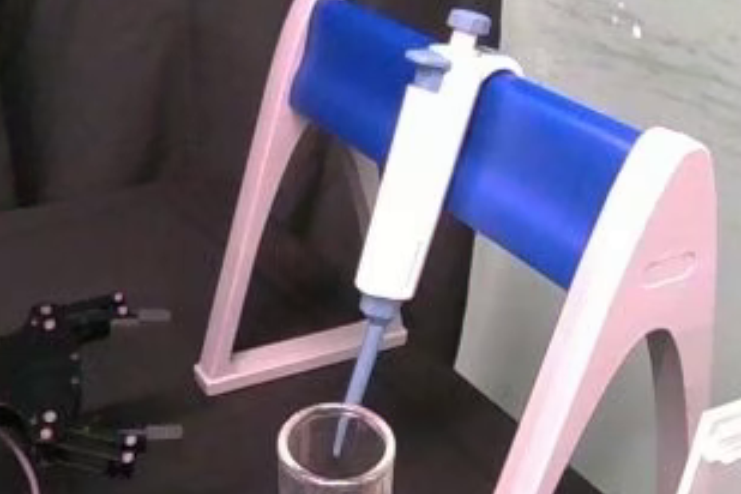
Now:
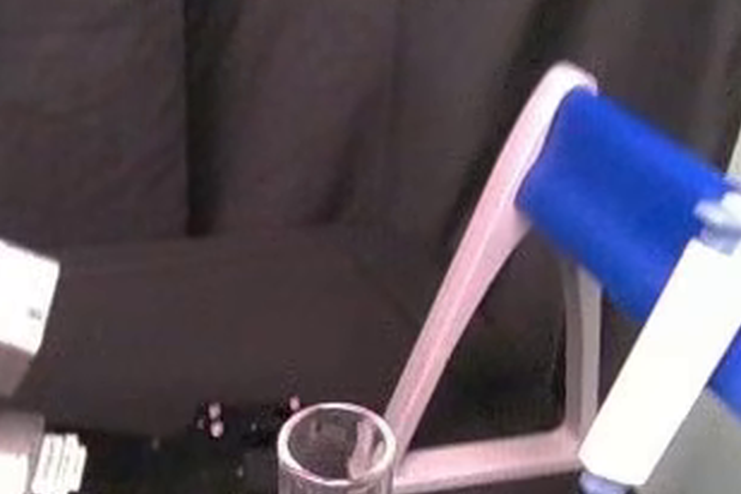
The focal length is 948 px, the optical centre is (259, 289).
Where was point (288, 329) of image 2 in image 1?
[122, 273]
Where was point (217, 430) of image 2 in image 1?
[49, 325]
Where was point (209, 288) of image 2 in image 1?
[44, 249]
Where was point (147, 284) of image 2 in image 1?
out of view
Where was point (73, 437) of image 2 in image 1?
out of view
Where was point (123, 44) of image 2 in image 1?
out of view
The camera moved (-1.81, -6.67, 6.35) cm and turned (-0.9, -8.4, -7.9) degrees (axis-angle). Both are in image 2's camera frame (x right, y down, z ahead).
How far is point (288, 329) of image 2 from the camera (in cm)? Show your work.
Match in image 1: (122, 273)
Lens distortion: small
Without the rotation = (122, 273) rotated by (0.9, 8.4, 7.9) degrees = (266, 249)
Shift in y = 249 - 329 = -80 px
Pixels from centre = 249 - 289 = -40 px
Depth = (focal length * move down - pixels from centre * move ahead) / shift = (948 * (-6.67) - (-40) * 6.35) / (-80) = (-6323.16 - (-254)) / (-80) = -6069.16 / (-80) = 75.9 cm
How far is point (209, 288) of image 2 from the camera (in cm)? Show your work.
Match in image 1: (44, 249)
Lens distortion: small
Without the rotation = (44, 249) rotated by (0.9, 8.4, 7.9) degrees = (194, 216)
Shift in y = 216 - 288 = -72 px
Pixels from centre = 216 - 289 = -73 px
Depth = (focal length * move down - pixels from centre * move ahead) / shift = (948 * (-6.67) - (-73) * 6.35) / (-72) = (-6323.16 - (-463.55)) / (-72) = -5859.61 / (-72) = 81.4 cm
